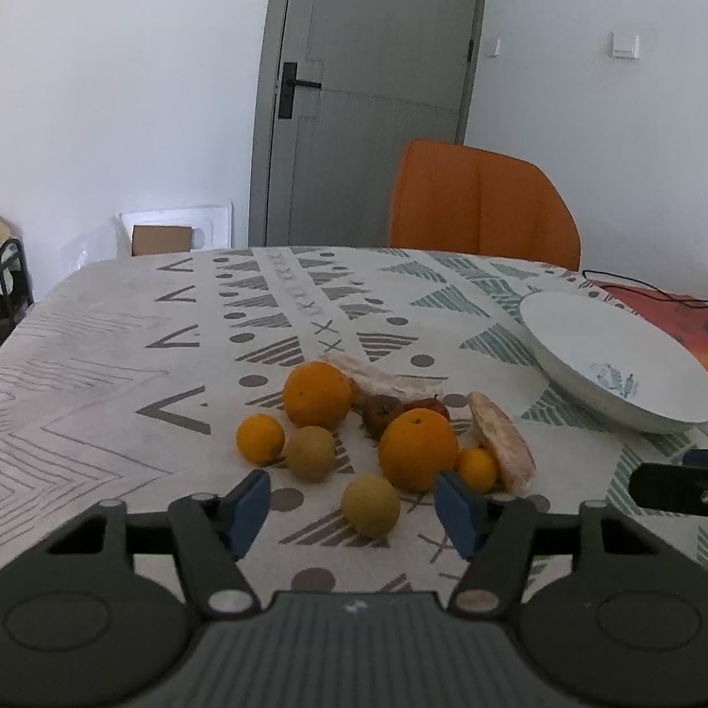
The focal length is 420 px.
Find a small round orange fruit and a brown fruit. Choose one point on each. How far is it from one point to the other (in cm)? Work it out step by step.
Small round orange fruit: at (316, 389), depth ≈ 22.3 cm
Brown fruit: at (379, 410), depth ≈ 23.4 cm
Offset in the image plane ≈ 3.6 cm
Depth offset = 23.4 - 22.3 = 1.1 cm
Total distance = √(offset in the image plane² + depth offset²) = √(3.6² + 1.1²) = 3.8 cm
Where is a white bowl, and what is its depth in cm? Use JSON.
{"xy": [612, 359], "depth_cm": 34.7}
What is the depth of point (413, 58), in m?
1.332
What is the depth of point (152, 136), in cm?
125.3
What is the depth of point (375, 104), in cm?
141.9
